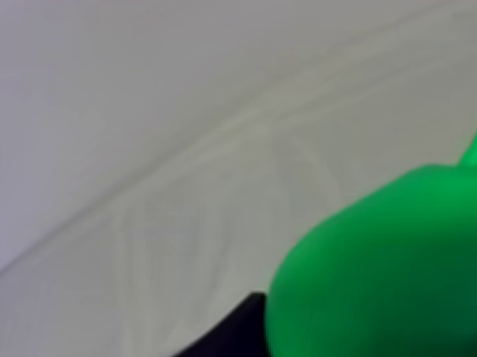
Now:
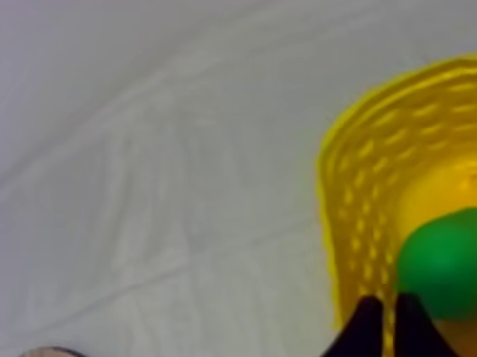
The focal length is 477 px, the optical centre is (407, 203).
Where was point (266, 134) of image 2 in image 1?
[375, 166]
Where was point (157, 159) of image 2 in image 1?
[262, 189]
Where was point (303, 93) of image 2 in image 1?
[407, 125]
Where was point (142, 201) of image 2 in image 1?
[250, 231]
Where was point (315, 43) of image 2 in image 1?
[413, 76]
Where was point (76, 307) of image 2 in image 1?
[184, 334]
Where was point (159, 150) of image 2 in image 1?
[263, 181]
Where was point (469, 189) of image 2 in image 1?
out of view
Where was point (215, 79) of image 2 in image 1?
[315, 111]
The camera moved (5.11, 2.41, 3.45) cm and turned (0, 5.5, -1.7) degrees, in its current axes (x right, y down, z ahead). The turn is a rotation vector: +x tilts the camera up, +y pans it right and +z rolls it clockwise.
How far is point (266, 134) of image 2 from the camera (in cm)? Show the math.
Match in image 1: (375, 166)
Lens distortion: too large to triangulate
Depth: about 39.2 cm
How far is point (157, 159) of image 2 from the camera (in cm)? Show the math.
Match in image 1: (262, 189)
Lens distortion: too large to triangulate
Depth: about 40.5 cm
